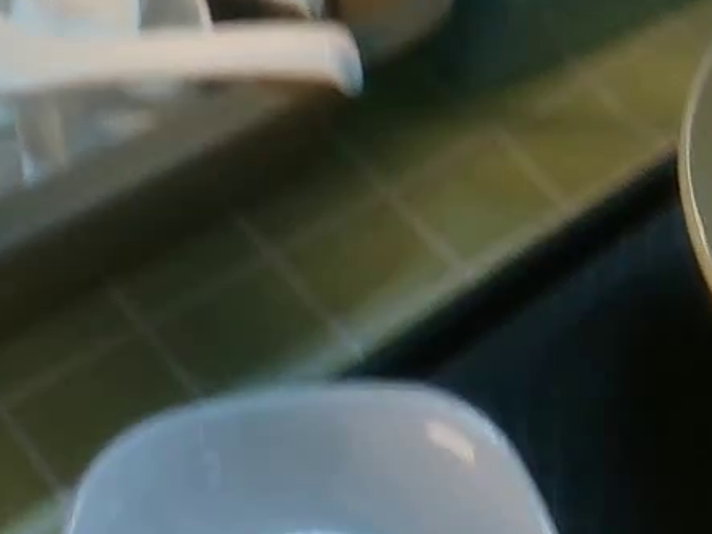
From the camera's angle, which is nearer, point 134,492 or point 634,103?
point 134,492

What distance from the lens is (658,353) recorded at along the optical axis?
1.482ft

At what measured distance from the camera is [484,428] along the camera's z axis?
39.4 centimetres

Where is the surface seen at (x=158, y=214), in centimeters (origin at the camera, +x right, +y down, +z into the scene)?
(-5.9, -1.6, 43.7)

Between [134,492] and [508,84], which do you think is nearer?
[134,492]

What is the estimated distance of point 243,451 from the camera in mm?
395

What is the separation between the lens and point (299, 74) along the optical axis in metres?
0.392

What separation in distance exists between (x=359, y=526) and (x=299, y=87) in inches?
4.76

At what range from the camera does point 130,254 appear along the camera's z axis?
451 millimetres

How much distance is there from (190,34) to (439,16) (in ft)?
0.240

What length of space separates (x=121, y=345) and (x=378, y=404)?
9.2 cm

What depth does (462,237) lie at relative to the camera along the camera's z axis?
1.594 feet

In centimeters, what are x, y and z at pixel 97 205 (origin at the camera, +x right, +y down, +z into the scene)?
(-6.4, -1.5, 36.2)

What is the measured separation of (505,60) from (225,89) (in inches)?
5.83

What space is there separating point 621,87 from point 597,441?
0.165 m

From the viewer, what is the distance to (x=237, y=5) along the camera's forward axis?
459 mm

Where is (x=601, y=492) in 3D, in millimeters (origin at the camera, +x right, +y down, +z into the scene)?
(71, 65, 418)

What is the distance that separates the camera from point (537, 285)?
46.3cm

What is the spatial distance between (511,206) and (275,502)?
0.495ft

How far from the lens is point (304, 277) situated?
1.542ft
